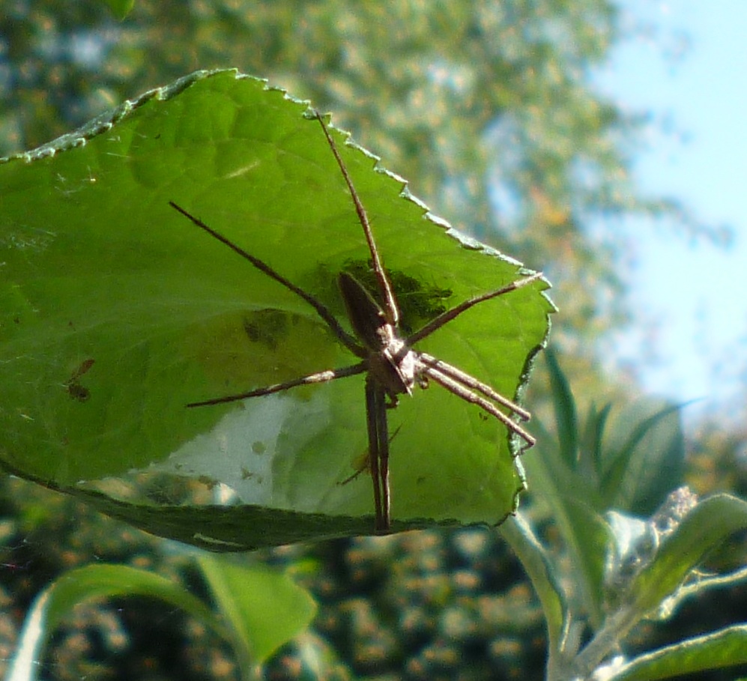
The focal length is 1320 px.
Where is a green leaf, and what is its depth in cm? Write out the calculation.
Pixel: (564, 411)
Edge pixels: (551, 348), (573, 468)
Apparent size = √((573 − 551)² + (468 − 348)²) = 122 px
Physical size ≈ 1.6 cm
Depth = focal length × physical size / apparent size = 1320 × 1.6 / 122 = 17.3 cm
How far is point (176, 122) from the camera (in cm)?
10.7
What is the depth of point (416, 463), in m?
0.13
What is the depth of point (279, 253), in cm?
11.8
